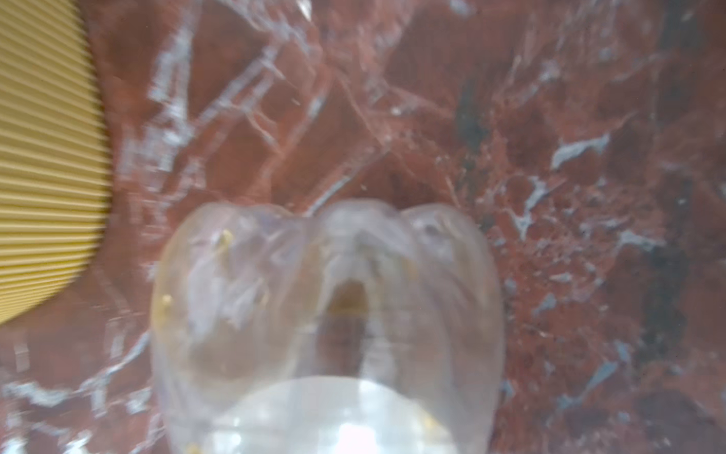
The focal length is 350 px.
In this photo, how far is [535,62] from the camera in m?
0.112

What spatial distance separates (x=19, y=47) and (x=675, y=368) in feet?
0.764

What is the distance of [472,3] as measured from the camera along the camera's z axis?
0.382 feet

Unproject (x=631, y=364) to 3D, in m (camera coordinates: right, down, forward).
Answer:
(0.073, 0.036, 0.103)

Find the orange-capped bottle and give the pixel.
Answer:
(328,353)

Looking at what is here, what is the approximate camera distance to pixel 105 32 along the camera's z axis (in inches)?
5.90

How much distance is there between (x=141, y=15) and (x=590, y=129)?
17.2cm

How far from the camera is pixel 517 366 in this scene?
0.108m

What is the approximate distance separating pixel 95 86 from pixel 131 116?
2.6cm

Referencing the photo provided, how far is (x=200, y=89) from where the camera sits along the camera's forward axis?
0.137 m

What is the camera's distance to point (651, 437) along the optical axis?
101 millimetres

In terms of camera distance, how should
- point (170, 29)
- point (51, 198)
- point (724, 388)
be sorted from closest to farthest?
point (724, 388), point (51, 198), point (170, 29)

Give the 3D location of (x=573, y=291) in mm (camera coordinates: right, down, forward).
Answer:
(60, 18, 107)

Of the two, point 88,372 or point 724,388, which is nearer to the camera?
point 724,388

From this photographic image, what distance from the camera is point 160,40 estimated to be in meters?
0.143

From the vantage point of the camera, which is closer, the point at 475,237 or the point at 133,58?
the point at 475,237

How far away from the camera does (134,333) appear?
0.140 metres

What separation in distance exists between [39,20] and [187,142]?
0.073m
